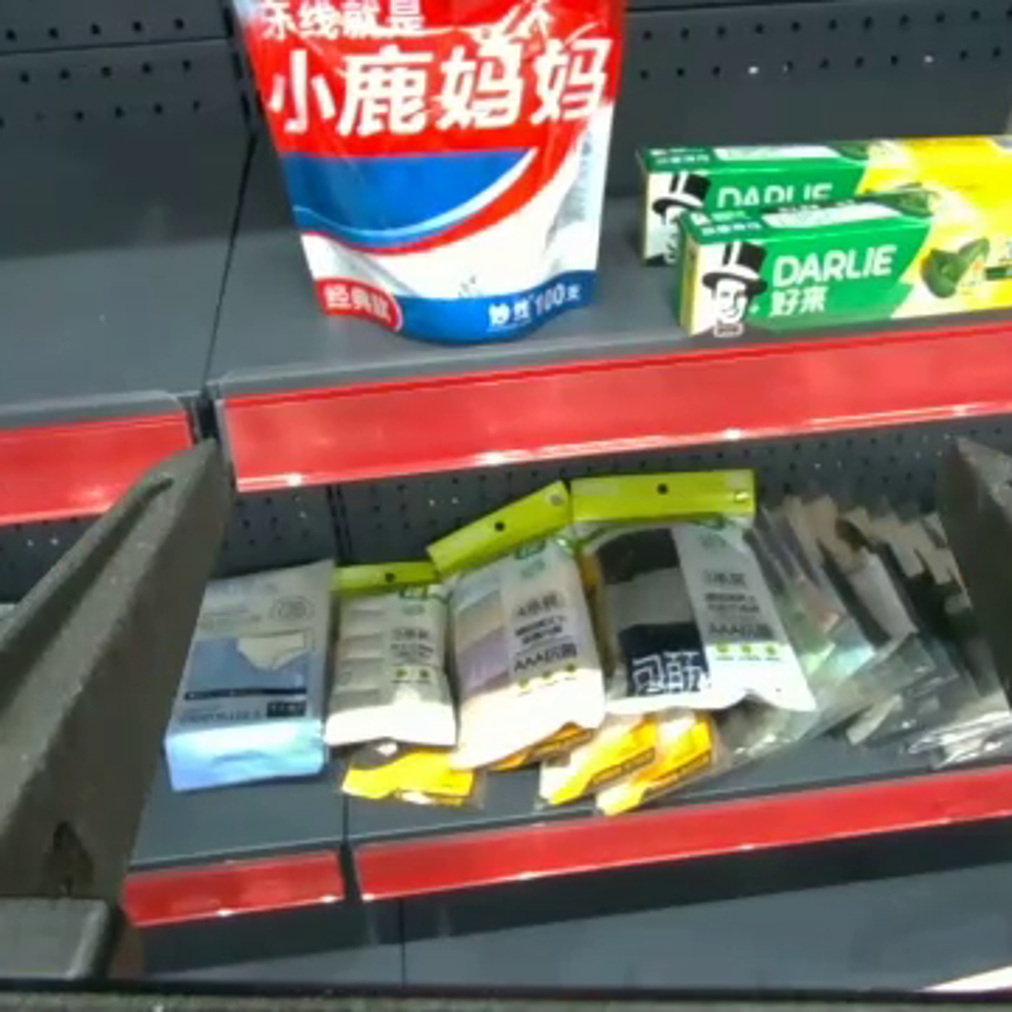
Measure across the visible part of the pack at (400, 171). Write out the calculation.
Real size ≈ 13.0 cm
Edge pixels: (282, 171), (605, 171)
Size in the image = 605 − 282 = 323 px
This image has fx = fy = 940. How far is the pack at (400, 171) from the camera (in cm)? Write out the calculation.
Depth = focal length × real size ÷ size in the image = 940 × 13.0 ÷ 323 = 37.8 cm
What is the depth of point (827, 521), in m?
0.85
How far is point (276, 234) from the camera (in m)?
0.49
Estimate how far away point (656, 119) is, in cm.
59.8
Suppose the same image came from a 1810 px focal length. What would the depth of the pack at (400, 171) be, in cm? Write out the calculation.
Depth = focal length × real size ÷ size in the image = 1810 × 13.0 ÷ 323 = 72.8 cm
